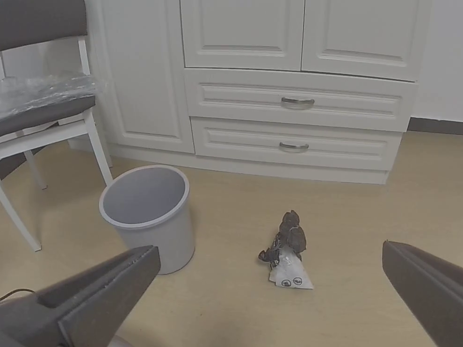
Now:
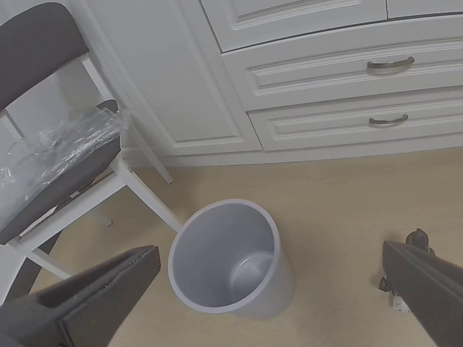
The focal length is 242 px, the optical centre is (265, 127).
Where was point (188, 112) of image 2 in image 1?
[145, 107]
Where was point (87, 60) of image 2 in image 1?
[82, 41]
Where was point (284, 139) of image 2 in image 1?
[213, 148]
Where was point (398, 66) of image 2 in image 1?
[303, 104]
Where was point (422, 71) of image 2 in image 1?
[320, 111]
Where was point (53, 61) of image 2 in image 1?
[58, 31]
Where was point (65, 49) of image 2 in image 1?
[71, 26]
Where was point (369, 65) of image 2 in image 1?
[283, 99]
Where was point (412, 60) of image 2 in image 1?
[313, 101]
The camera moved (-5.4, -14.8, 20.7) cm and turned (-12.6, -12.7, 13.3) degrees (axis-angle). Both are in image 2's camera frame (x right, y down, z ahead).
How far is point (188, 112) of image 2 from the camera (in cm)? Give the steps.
Same point in image 1: (145, 107)
Lens distortion: too large to triangulate
Depth ≈ 76.1 cm
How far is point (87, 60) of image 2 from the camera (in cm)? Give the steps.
Same point in image 1: (82, 41)
Lens distortion: too large to triangulate
Depth ≈ 61.7 cm
